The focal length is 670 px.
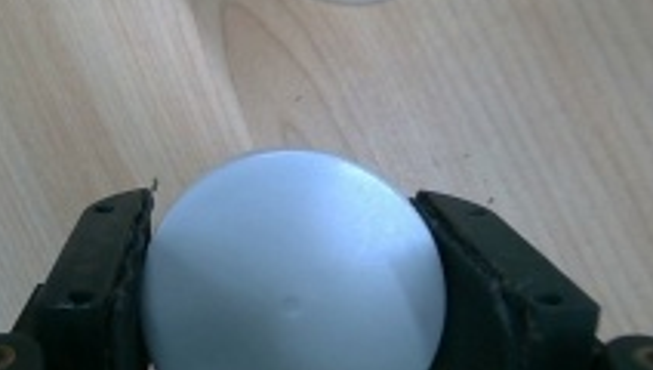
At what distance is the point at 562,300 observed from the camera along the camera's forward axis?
0.248ft

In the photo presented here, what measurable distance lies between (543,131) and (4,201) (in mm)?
156

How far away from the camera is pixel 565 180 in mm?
201

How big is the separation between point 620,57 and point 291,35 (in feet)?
0.305

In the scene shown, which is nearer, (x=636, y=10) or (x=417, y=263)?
(x=417, y=263)

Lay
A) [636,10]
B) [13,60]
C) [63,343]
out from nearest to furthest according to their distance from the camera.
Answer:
[63,343] → [13,60] → [636,10]

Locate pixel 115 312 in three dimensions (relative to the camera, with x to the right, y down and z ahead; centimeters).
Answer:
(-2.4, 1.4, 7.2)

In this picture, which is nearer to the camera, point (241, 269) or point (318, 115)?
point (241, 269)

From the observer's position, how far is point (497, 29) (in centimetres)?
20.0

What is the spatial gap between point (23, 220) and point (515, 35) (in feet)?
0.494

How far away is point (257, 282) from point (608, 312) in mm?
150

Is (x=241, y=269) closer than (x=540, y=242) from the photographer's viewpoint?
Yes

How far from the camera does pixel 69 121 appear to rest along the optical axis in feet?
0.605

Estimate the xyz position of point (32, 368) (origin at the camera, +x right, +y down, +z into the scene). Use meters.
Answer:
(-0.030, 0.019, 0.064)

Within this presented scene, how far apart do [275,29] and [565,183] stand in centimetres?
9.3

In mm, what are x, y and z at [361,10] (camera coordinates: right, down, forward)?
(9, -49, 195)

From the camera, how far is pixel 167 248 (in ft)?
0.272

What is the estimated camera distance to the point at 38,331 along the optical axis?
6.9 centimetres

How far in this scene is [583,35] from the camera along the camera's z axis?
203 millimetres

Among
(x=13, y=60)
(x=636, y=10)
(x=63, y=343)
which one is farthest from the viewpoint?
(x=636, y=10)

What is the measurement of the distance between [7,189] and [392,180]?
111 millimetres

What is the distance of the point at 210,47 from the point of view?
190mm

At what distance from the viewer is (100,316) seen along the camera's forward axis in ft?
0.226
